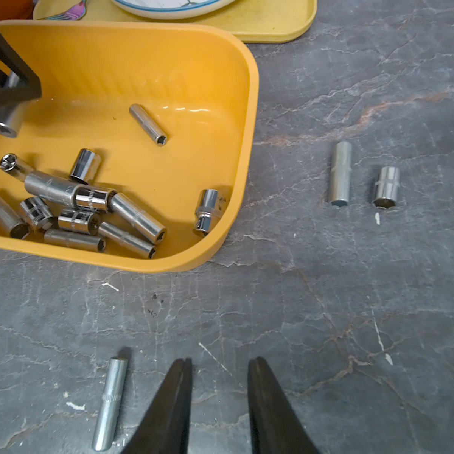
Question: Suppose the picture were reflected as in a mirror. Where would the socket at pixel (6, 117) sit relative to the gripper, left or right?
Answer: right

Question: Which edge of the socket at pixel (6, 117), right or left as the camera sees it, should a person grab to hold it at the end nearest the gripper?
Answer: right

